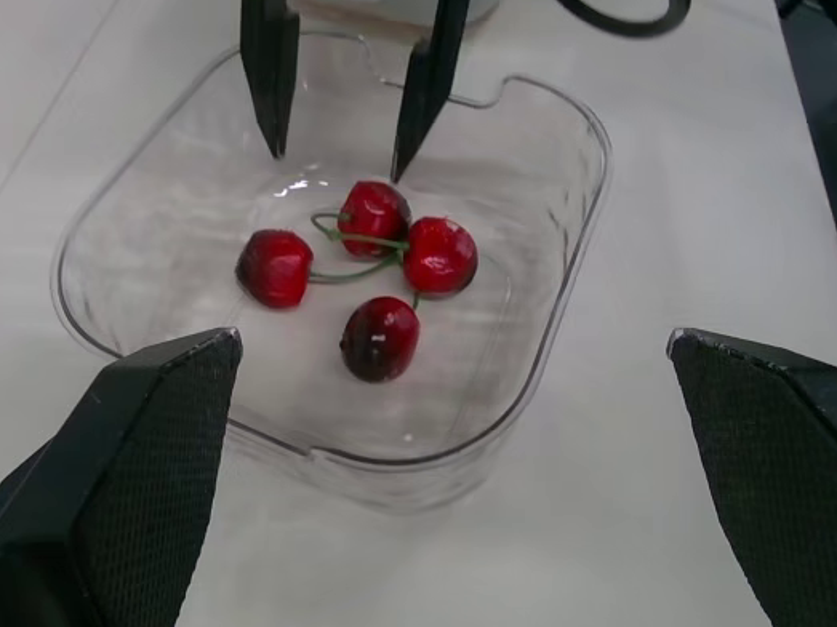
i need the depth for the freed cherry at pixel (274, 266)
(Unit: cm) 24.5 cm
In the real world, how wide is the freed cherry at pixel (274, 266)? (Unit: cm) 2.7 cm
